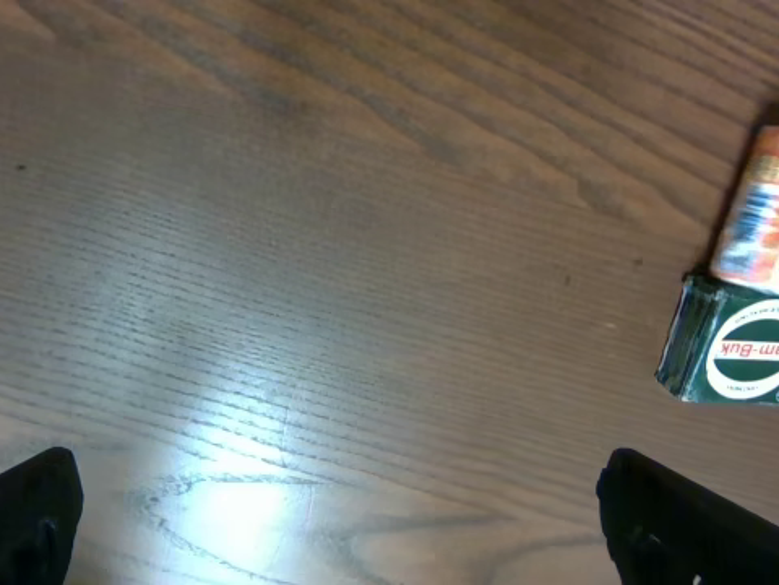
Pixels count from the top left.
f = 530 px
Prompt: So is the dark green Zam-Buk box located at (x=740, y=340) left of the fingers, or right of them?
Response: Right

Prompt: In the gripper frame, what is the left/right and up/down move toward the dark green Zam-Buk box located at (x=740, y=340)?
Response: 0.202 meters to the right, 0.063 meters down

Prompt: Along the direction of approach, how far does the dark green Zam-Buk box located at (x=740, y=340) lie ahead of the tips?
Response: 0.153 meters

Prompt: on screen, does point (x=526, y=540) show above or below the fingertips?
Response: Below

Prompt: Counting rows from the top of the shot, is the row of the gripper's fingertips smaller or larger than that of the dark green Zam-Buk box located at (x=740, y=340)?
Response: Larger

